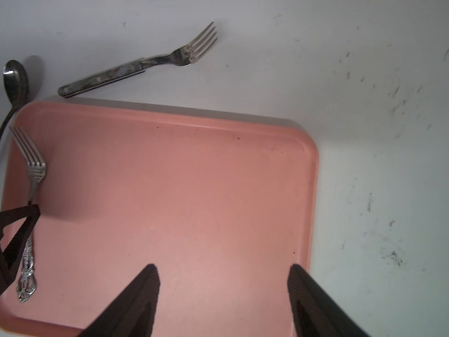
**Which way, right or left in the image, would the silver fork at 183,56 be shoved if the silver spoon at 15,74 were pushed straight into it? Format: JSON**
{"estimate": "right"}

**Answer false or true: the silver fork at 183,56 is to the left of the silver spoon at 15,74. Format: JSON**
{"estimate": "false"}

